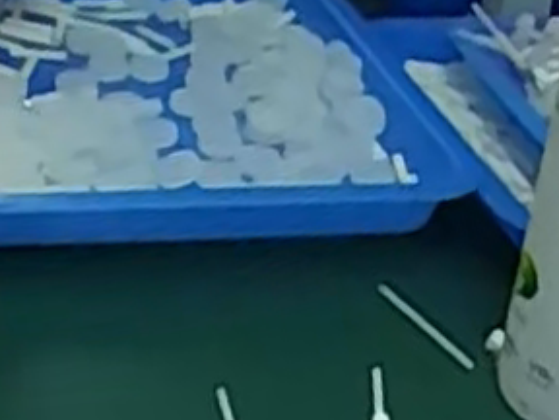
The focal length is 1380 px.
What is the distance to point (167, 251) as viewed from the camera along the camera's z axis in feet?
1.930

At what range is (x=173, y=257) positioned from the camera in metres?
0.590

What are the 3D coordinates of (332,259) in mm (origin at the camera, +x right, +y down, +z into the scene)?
(23, 21, 596)

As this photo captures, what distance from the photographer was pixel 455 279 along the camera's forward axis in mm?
598

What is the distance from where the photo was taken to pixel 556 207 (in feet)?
1.562

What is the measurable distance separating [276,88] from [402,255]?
16.2 centimetres

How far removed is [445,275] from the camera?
599 mm

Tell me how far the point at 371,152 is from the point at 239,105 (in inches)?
3.46

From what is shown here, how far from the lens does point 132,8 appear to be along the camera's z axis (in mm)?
831

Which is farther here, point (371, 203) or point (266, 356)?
point (371, 203)

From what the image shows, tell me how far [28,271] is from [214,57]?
0.805 feet

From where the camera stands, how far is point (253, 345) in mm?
536

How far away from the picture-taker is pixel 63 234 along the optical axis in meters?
0.568

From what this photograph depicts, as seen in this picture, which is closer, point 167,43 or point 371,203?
point 371,203

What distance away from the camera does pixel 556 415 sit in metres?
0.495

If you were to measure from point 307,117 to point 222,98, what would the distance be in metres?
0.058

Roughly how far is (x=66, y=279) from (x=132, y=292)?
1.07 inches

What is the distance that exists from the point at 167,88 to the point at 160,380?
0.743ft

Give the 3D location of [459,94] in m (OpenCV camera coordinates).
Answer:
(0.097, -0.062, 0.741)

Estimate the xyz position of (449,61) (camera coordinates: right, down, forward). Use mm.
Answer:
(96, -84, 774)

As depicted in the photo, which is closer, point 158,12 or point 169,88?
point 169,88

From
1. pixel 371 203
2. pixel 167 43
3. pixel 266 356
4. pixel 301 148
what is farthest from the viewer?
pixel 167 43

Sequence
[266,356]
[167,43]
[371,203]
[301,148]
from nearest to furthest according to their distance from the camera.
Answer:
[266,356], [371,203], [301,148], [167,43]
